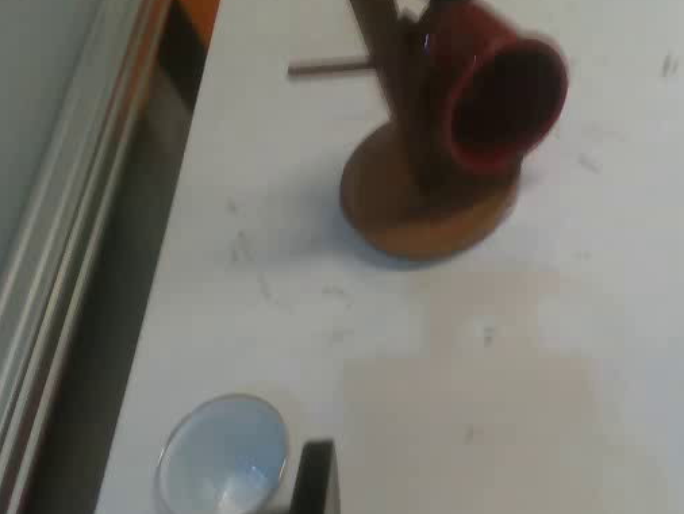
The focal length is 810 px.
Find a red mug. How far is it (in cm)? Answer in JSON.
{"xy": [498, 81], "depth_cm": 63.1}
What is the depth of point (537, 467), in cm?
52.1
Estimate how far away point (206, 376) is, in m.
0.633
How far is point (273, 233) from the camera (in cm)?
69.3
